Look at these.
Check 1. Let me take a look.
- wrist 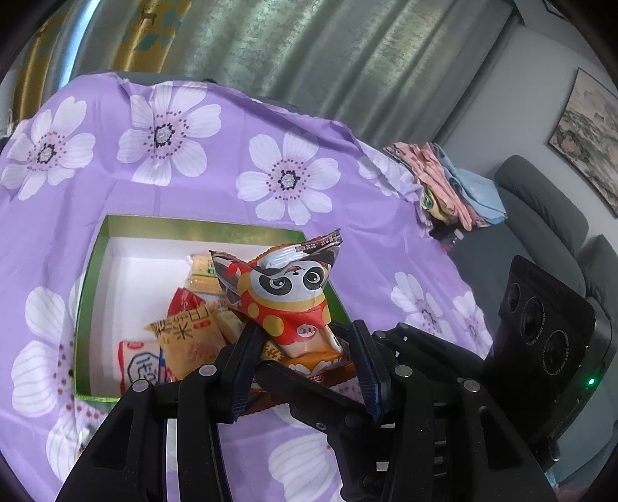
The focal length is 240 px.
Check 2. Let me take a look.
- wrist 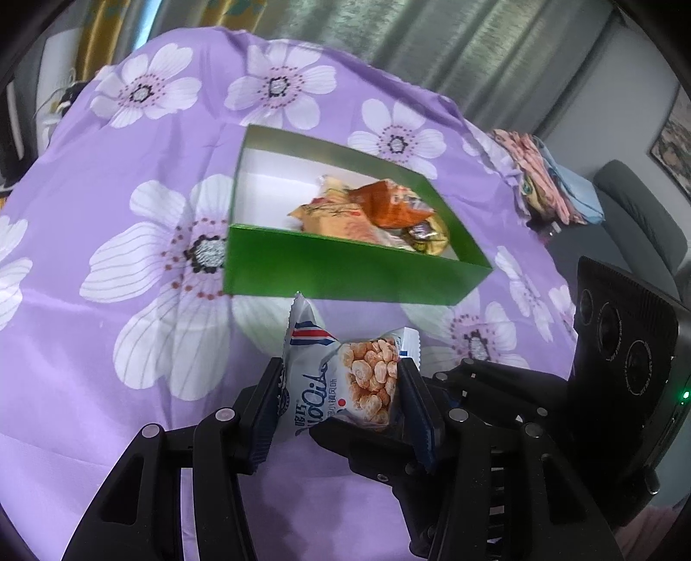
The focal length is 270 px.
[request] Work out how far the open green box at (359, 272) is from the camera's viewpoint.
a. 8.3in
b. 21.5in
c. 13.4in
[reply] a. 8.3in
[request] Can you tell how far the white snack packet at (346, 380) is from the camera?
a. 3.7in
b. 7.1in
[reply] a. 3.7in
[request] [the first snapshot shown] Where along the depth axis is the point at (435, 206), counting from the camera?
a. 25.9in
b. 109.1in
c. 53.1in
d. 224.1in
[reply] a. 25.9in
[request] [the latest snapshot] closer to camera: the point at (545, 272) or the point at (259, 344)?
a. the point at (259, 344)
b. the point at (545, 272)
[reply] a. the point at (259, 344)
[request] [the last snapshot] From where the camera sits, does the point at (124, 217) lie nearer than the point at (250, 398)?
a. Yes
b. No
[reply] b. No
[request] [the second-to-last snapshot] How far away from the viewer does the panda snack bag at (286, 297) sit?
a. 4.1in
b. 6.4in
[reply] a. 4.1in
